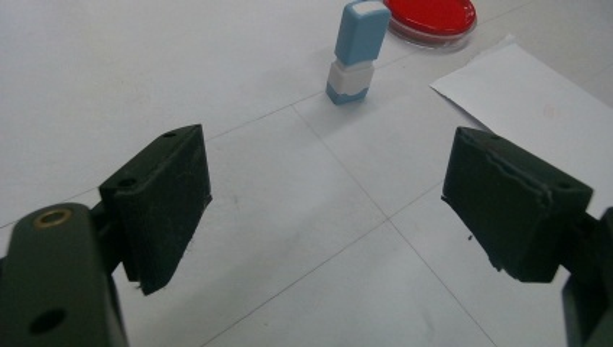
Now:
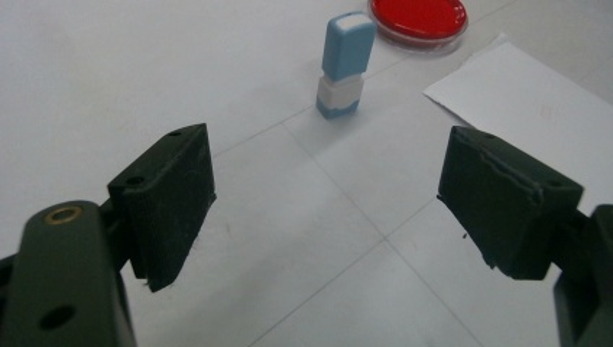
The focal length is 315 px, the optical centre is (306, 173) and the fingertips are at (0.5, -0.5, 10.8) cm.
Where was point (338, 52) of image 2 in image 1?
[352, 38]
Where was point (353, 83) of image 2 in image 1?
[364, 69]
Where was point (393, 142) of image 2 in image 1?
[400, 130]
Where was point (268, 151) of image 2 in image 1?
[277, 130]
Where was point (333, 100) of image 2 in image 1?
[343, 85]
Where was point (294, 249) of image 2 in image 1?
[299, 224]
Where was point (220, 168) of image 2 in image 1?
[230, 143]
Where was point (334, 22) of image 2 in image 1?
[350, 6]
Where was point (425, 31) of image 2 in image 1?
[435, 27]
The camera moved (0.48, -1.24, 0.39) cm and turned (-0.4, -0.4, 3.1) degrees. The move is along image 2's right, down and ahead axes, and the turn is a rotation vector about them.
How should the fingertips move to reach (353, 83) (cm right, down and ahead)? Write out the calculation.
In image 1: (364, 69)
Lens distortion: small
With the camera's turn undone = (364, 69) rotated by (0.4, 0.4, -3.1) degrees = (361, 63)
Shift in y = 63 - 83 = -20 px
Pixels from centre = 63 - 173 = -110 px
Depth = (focal length * move down - pixels from centre * move ahead) / shift = (315 * (-1.24) - (-110) * 0.39) / (-20) = (-390.6 - (-42.9)) / (-20) = -347.7 / (-20) = 17.4 cm
Right of the camera = (x - centre x) * depth / focal length = (353 - 306) * 17.4 / 315 = 2.6 cm
Down from the camera = (y - centre y) * depth / focal length = (83 - 173) * 17.4 / 315 = -5.0 cm
Offset = (right, down, depth) - fingertips = (2.6, -5.0, 17.4) - (0.5, -0.5, 10.8) = (2.1, -4.5, 6.6) cm
Would closing now pinch that exact spot? no
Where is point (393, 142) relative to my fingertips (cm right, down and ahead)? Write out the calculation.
In image 1: (400, 130)
Lens distortion: small
With the camera's turn undone = (400, 130) rotated by (0.4, 0.4, -3.1) degrees = (400, 123)
Shift in y = 123 - 142 = -19 px
Pixels from centre = 123 - 173 = -50 px
Depth = (focal length * move down - pixels from centre * move ahead) / shift = (315 * (-1.24) - (-50) * 0.39) / (-19) = (-390.6 - (-19.5)) / (-19) = -371.1 / (-19) = 19.5 cm
Right of the camera = (x - centre x) * depth / focal length = (393 - 306) * 19.5 / 315 = 5.4 cm
Down from the camera = (y - centre y) * depth / focal length = (142 - 173) * 19.5 / 315 = -1.9 cm
Offset = (right, down, depth) - fingertips = (5.4, -1.9, 19.5) - (0.5, -0.5, 10.8) = (4.9, -1.4, 8.7) cm
Would closing now pinch that exact spot? no
